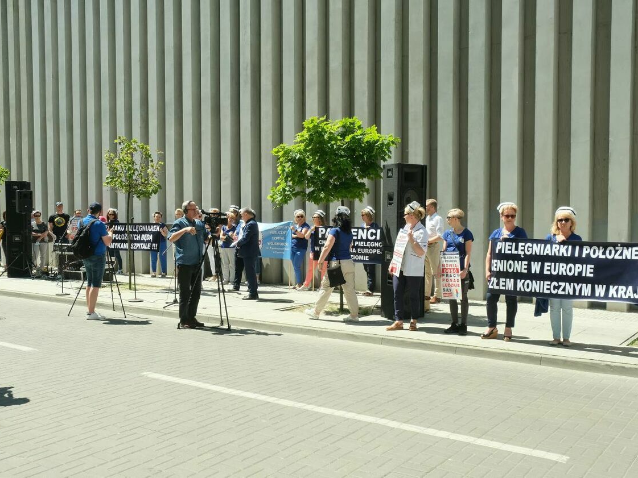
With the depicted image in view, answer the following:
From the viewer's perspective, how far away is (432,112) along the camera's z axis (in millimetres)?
16123

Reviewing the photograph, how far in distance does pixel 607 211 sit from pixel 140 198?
1152 centimetres

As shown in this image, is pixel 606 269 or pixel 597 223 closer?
pixel 606 269

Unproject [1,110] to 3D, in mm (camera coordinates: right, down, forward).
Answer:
(-12993, -5263, 27334)

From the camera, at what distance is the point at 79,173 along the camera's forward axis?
79.7 ft

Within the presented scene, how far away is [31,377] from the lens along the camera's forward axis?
763cm

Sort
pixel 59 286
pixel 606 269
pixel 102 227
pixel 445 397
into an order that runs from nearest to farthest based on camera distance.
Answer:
pixel 445 397 → pixel 606 269 → pixel 102 227 → pixel 59 286

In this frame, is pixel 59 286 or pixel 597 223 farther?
pixel 59 286

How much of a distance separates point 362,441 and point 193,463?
4.61 feet

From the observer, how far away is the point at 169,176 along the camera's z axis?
70.3ft

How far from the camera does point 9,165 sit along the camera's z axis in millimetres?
27316

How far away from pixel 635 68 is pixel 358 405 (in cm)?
1031

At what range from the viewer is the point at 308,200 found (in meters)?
12.9

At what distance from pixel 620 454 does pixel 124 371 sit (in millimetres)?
5462

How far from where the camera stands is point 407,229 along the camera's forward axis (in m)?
10.8

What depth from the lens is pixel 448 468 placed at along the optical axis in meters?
4.92

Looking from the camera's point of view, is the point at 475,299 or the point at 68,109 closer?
the point at 475,299

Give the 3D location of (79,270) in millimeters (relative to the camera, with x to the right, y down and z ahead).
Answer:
(-6679, 890, 18653)

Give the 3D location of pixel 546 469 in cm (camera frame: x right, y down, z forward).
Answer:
(168, 171, 492)

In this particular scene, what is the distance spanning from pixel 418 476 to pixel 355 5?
47.4 feet

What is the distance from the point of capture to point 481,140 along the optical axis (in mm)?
14907

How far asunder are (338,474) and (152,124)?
61.6ft

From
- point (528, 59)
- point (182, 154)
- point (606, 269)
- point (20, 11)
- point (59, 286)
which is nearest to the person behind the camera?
point (606, 269)
